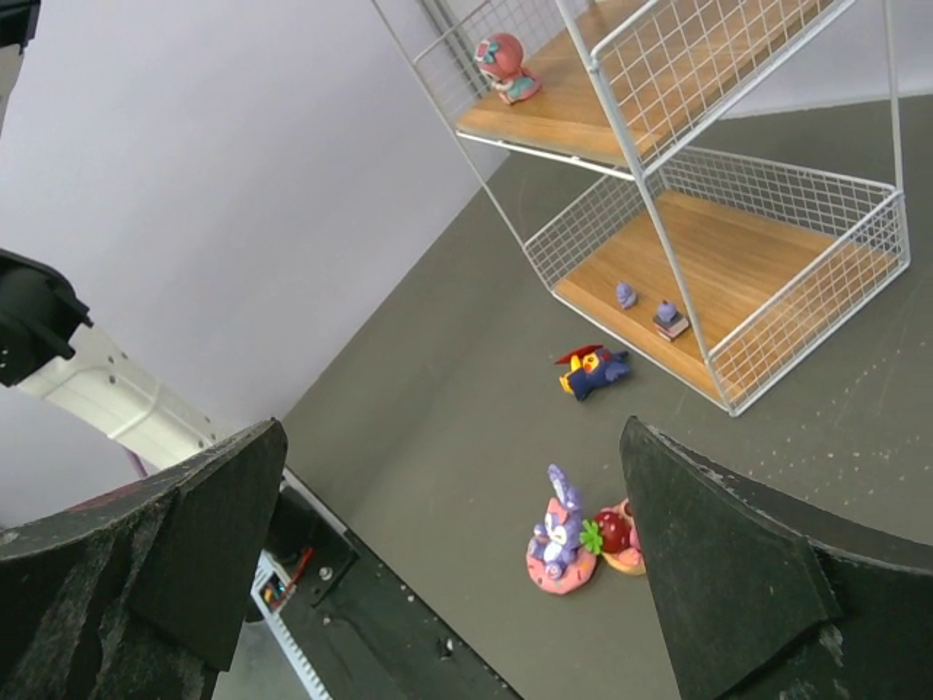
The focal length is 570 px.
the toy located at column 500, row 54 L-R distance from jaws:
0.033 m right.
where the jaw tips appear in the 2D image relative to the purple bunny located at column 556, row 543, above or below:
Above.
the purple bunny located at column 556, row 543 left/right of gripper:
Right.
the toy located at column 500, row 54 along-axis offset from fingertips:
0.409 m.
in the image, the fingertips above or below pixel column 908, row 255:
Below.
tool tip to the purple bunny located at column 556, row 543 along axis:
0.095 m.
